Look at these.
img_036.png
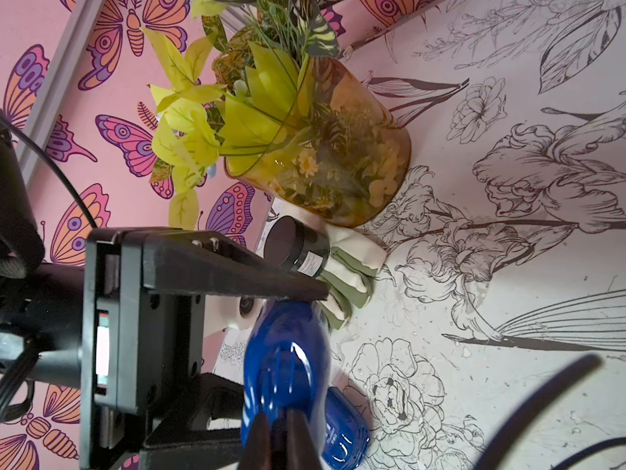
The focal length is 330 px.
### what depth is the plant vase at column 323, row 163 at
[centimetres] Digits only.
34.1

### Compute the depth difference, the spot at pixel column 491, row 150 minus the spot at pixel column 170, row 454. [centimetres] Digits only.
19.8

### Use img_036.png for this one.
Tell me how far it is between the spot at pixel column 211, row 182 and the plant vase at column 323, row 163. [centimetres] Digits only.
37.7

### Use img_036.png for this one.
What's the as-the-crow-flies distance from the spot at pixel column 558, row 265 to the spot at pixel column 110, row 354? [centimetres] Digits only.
28.8

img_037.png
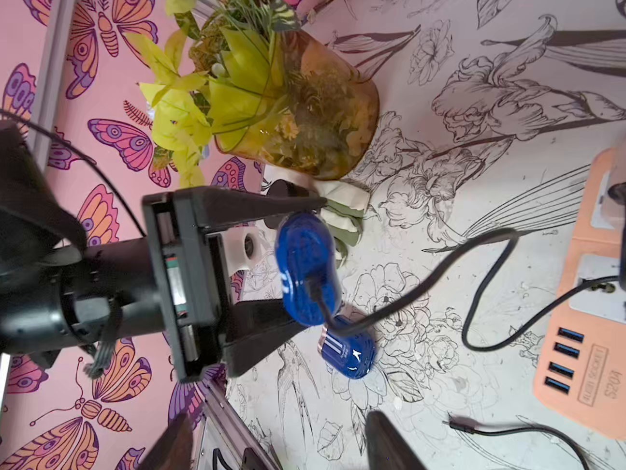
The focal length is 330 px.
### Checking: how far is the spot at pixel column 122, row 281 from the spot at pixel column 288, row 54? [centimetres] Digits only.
30.0

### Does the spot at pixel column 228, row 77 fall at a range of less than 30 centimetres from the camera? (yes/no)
no

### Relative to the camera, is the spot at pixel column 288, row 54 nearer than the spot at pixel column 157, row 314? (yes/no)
no

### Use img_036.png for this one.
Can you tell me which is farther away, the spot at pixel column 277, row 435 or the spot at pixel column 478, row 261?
spot at pixel column 478, row 261

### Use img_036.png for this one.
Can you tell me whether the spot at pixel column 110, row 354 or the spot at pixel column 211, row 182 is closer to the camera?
spot at pixel column 110, row 354

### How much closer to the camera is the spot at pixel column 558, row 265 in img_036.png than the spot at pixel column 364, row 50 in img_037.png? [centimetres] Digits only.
23.2

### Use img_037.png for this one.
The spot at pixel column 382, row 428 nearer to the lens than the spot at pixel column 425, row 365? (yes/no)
yes

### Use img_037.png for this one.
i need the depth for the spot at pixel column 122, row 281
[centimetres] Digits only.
16.9

